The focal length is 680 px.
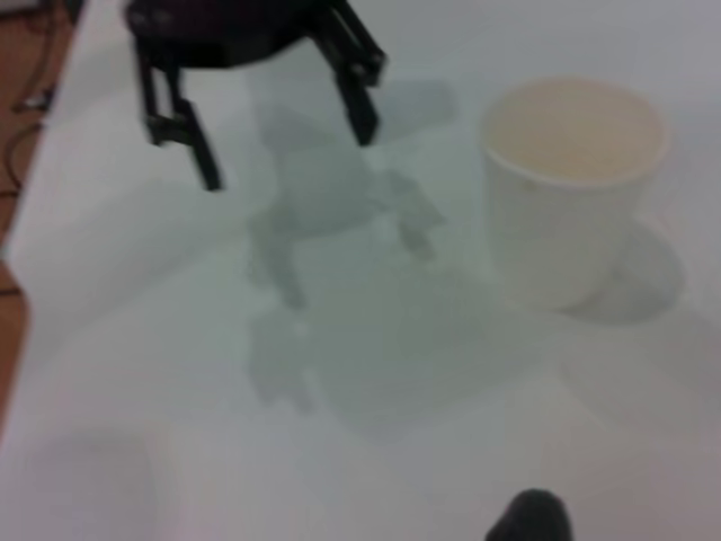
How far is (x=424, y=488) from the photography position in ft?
0.896

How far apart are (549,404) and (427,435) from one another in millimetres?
55

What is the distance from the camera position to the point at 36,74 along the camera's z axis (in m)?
1.950

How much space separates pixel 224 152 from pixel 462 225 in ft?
0.518

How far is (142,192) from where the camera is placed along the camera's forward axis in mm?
403

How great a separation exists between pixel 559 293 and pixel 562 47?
0.239m

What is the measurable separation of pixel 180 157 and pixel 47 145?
9.0 cm

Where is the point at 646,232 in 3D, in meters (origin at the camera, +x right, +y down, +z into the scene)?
(0.146, -0.021, 0.361)

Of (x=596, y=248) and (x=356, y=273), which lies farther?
(x=356, y=273)

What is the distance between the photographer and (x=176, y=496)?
276 millimetres

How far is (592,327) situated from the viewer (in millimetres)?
321

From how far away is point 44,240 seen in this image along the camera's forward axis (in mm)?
380

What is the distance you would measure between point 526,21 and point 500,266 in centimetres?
26.3

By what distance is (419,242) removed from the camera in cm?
36.4

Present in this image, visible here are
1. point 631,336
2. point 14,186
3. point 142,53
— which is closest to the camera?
point 142,53

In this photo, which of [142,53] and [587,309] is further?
[587,309]

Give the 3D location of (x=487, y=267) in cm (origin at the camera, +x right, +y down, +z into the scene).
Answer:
(6.1, -0.2, 35.0)

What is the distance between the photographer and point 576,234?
0.281 m

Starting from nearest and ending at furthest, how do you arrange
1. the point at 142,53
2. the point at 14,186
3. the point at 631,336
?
the point at 142,53 → the point at 631,336 → the point at 14,186

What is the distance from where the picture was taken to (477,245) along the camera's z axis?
361 mm

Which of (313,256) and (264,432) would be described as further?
(313,256)

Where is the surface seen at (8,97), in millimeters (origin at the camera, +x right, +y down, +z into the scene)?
(-983, -478, 1883)

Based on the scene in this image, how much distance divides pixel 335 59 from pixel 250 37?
0.120 ft
